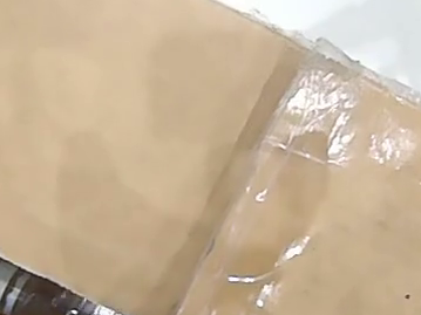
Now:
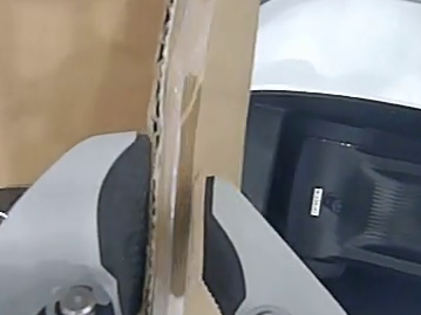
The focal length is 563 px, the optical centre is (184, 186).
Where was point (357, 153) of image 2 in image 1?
out of view
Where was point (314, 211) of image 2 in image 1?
out of view
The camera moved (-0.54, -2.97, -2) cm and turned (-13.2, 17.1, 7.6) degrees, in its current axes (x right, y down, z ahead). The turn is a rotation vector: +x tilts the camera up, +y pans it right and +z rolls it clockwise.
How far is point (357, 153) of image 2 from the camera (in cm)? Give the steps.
Match in image 1: out of view, so can't triangulate
Estimated depth ≈ 73.3 cm
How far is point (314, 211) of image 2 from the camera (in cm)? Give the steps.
Match in image 1: out of view, so can't triangulate
Estimated depth ≈ 73.8 cm
